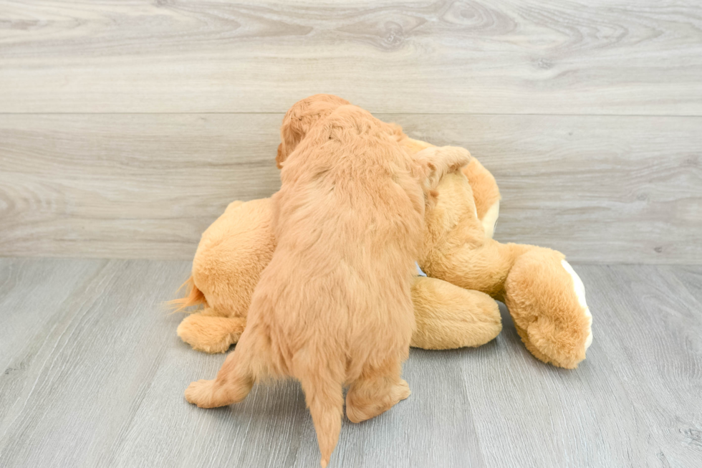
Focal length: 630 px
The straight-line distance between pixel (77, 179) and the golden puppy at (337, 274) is 50 centimetres.
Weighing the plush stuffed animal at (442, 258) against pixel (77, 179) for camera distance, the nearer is the plush stuffed animal at (442, 258).
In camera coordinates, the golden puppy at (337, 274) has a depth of 58 centimetres.
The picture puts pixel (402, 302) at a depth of 62 centimetres.
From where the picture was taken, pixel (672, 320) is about 82 centimetres away.
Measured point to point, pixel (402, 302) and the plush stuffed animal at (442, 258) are 15 centimetres apart.
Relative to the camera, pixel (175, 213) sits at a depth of 91 centimetres.
